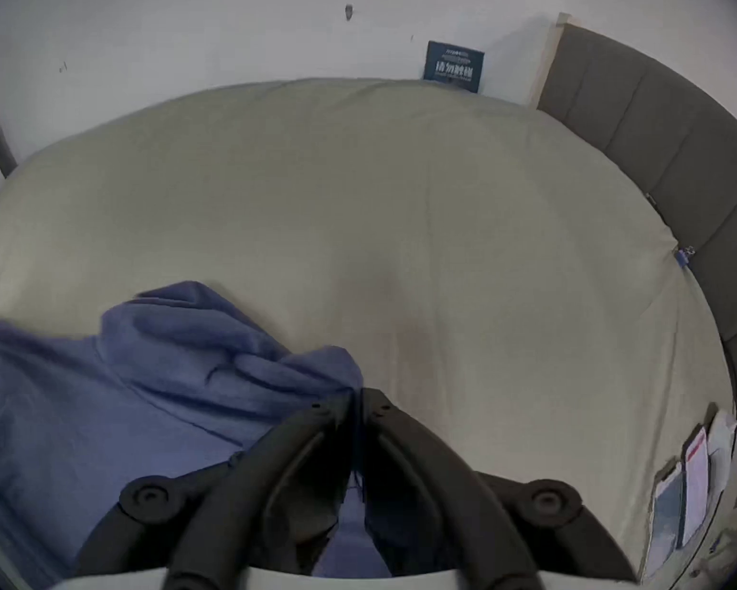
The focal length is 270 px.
Operator: The surface at (585, 348) — depth, in centimetres? Round it. Digits only.
Robot: 18
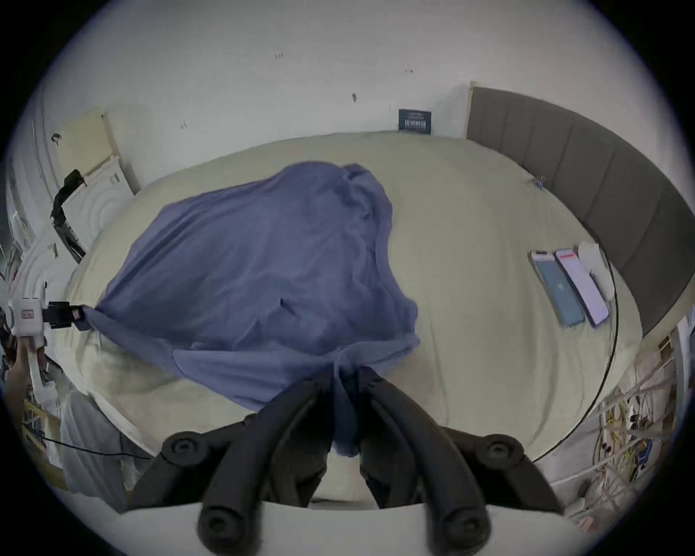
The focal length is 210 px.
Operator: The surface at (400, 321) — depth, in centimetres? Round it. Digits only.
Robot: 21
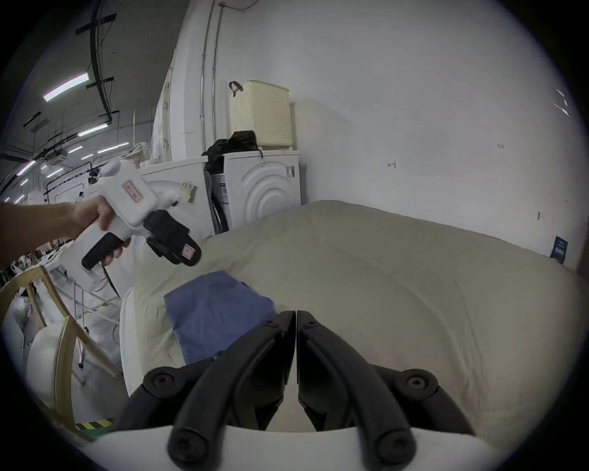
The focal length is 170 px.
Operator: The surface at (280, 289) — depth, in centimetres? Round it. Digits only.
Robot: 35
